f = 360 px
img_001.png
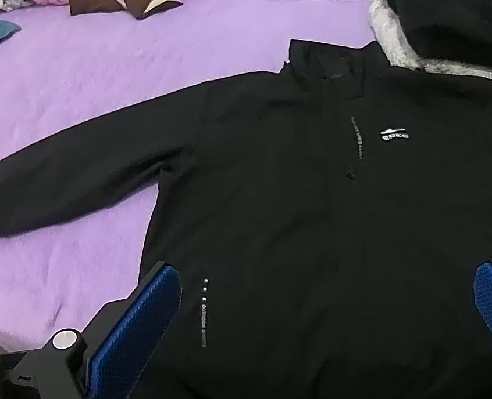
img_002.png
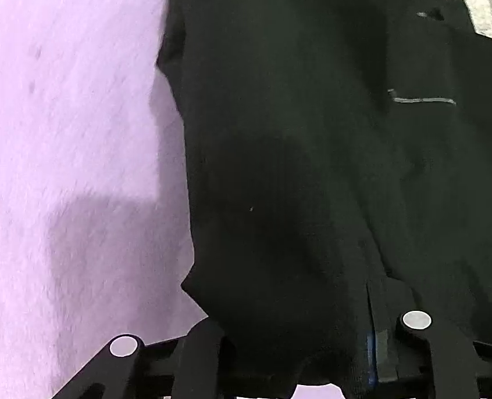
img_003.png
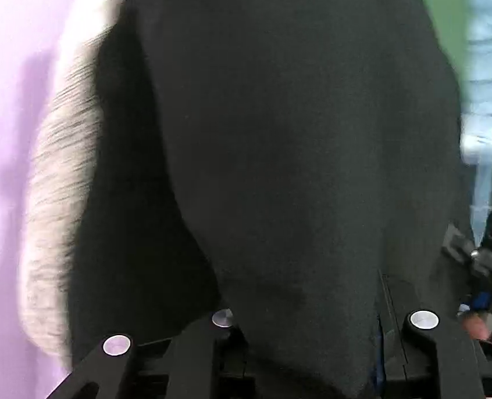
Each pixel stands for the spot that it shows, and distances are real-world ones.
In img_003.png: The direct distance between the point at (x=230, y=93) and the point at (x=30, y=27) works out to 31.8 cm.
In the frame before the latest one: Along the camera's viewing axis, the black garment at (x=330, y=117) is 25.9 cm out.
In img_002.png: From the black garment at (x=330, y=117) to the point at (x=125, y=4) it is 18.9 cm.
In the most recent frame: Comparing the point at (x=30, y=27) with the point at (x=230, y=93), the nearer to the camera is the point at (x=230, y=93).
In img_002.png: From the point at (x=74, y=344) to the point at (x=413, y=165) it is 29.4 cm.
